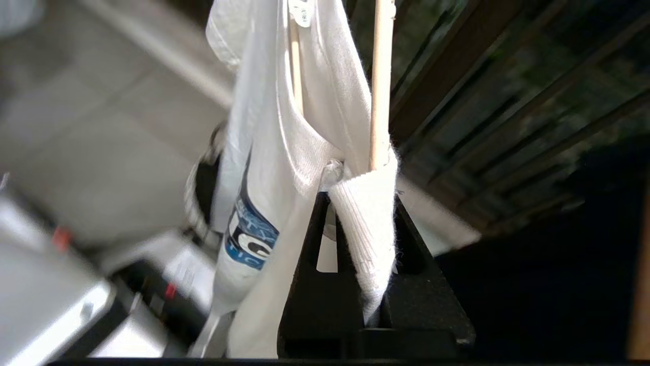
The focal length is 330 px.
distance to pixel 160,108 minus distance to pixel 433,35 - 0.55 m
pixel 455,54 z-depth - 0.82 m
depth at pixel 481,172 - 1.05 m
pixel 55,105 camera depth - 1.29 m
